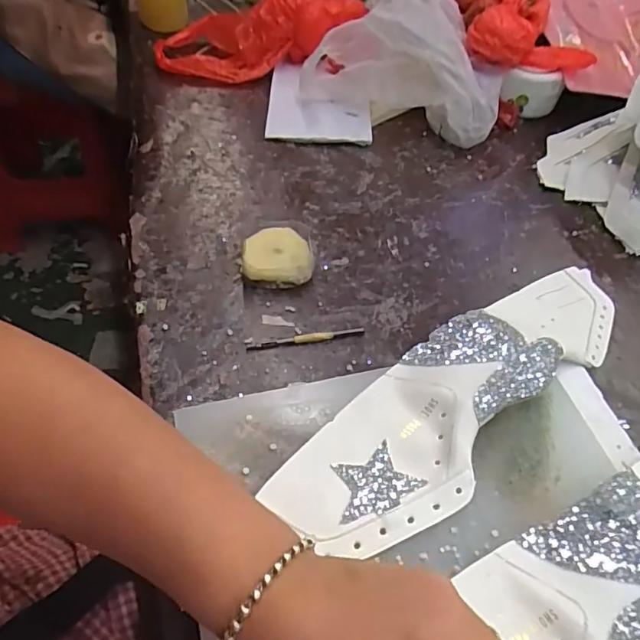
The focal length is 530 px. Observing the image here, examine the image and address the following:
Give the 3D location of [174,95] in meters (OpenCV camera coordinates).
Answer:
(-0.183, -0.284, 0.668)

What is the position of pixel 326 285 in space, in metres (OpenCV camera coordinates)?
(0.006, -0.031, 0.488)

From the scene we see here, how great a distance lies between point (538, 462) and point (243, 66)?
61.9 cm

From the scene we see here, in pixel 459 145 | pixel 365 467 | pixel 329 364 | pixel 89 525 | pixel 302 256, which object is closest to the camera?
pixel 89 525

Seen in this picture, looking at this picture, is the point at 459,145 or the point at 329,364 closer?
the point at 329,364

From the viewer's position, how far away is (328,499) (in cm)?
31.1

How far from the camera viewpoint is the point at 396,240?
1.747ft

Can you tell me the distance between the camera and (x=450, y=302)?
490mm

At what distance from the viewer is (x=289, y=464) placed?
32.6 centimetres

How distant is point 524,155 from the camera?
0.653m

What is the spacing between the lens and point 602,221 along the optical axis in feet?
1.891

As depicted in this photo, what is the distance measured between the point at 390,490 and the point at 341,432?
0.153 ft

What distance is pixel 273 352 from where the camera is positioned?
43.4 cm

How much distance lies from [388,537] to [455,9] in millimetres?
674

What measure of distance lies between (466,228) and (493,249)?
0.036 meters

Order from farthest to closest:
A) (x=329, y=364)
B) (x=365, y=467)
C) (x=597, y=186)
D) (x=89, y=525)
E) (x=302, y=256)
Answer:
(x=597, y=186) > (x=302, y=256) > (x=329, y=364) > (x=365, y=467) > (x=89, y=525)

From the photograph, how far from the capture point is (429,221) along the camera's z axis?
55.9cm

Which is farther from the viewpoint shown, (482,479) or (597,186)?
(597,186)

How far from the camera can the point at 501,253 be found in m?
0.538

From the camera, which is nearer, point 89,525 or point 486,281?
point 89,525

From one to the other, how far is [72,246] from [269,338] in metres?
1.230

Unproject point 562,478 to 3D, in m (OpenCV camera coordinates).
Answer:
(0.155, 0.102, 0.338)

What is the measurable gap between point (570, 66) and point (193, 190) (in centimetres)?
49.6
